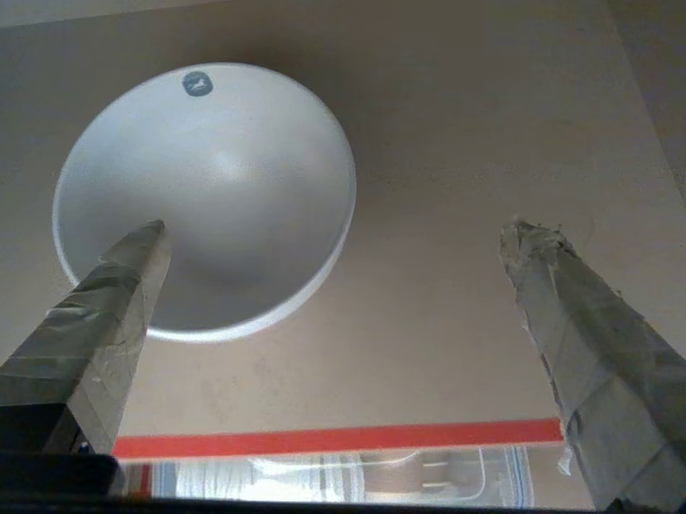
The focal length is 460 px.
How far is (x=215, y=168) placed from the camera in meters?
0.217

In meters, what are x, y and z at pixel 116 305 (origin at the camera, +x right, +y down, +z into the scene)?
(-0.044, 0.010, 0.086)

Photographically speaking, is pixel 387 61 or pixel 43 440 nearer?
pixel 43 440

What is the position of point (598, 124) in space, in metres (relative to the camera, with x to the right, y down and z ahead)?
(0.129, -0.067, 0.244)

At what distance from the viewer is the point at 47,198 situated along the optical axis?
0.235 m

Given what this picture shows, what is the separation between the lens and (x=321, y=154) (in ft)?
0.634

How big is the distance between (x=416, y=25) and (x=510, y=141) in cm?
9.2

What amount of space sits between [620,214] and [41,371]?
24.0 cm

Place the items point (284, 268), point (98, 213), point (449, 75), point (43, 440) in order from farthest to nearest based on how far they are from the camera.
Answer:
point (449, 75)
point (284, 268)
point (98, 213)
point (43, 440)

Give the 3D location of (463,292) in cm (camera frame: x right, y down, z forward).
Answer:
(5.4, 1.6, 21.3)

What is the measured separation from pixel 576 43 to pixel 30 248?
1.033ft

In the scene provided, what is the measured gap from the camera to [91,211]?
0.176 meters

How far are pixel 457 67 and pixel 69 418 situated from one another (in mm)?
254

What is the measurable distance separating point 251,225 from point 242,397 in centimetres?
8.1

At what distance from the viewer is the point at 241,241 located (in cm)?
22.1

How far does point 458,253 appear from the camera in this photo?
0.722ft

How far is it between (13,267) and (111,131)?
0.333ft

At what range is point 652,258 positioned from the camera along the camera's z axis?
0.218 m

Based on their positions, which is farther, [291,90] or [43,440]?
[291,90]

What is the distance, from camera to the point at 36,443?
59 millimetres

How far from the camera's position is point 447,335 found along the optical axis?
207 mm

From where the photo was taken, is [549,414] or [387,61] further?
[387,61]

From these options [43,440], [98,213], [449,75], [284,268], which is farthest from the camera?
[449,75]
